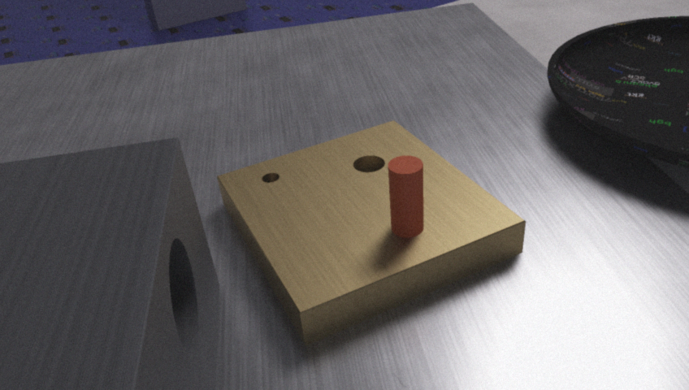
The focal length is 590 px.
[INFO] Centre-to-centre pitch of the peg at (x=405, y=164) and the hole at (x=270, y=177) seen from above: 3.3 in
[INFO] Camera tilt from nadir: 56°
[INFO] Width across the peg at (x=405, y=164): 0.6 in
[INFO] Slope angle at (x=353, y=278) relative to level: 0°
